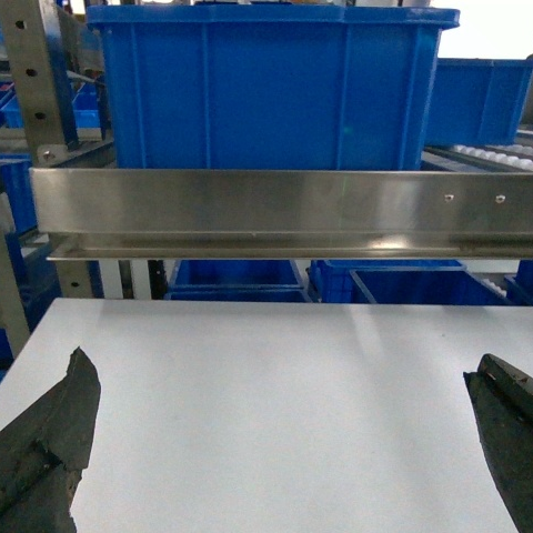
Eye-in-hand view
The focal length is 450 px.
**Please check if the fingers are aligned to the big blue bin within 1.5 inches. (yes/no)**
yes

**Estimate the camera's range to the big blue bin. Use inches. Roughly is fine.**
18

